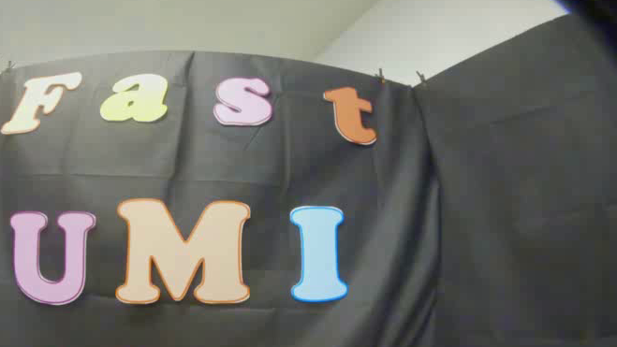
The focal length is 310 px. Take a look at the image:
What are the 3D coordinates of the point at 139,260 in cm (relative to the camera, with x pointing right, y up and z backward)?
(-44.4, -25.4, -69.2)

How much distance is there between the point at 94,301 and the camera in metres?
0.593

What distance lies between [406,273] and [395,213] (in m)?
0.234

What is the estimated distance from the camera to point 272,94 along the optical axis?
1.102 m

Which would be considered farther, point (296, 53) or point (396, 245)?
point (296, 53)

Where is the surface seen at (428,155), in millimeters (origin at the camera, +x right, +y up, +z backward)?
(485, 105, -1183)

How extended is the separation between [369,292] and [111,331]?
2.539 ft

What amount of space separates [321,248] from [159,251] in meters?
0.472

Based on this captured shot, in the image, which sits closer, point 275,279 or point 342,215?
point 275,279

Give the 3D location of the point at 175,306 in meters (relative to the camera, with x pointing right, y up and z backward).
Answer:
(-0.341, -0.394, -0.674)

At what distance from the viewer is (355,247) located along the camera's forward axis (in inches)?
37.26

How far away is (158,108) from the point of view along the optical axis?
0.944m

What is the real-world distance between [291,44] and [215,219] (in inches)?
70.99

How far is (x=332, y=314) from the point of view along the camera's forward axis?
82.6cm

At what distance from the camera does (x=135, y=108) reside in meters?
0.916

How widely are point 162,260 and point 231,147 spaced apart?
450 millimetres

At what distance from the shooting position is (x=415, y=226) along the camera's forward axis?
102.4 cm

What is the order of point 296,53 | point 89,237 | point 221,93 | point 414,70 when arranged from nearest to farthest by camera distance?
point 89,237 < point 221,93 < point 414,70 < point 296,53

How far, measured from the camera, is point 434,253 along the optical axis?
3.326 feet

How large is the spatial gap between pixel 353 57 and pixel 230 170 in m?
1.469

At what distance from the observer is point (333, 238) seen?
925 mm

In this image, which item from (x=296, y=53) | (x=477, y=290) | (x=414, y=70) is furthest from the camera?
(x=296, y=53)
